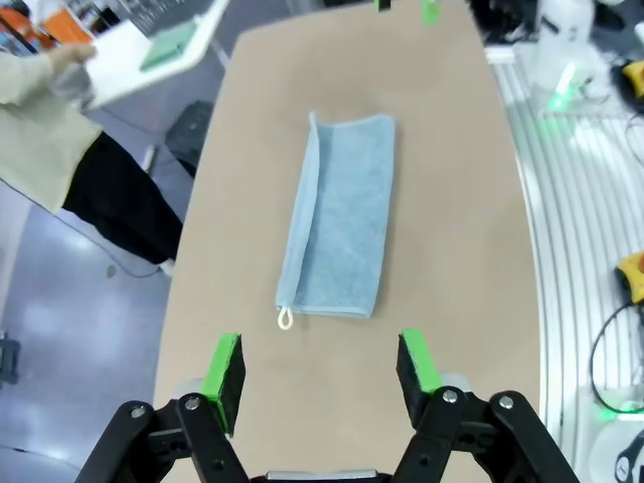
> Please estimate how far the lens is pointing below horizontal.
About 62 deg.
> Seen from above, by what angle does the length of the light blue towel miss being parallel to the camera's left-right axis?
About 80 deg.
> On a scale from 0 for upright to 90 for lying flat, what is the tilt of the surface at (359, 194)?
About 89 deg.
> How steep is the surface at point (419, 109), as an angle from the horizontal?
About 0 deg.
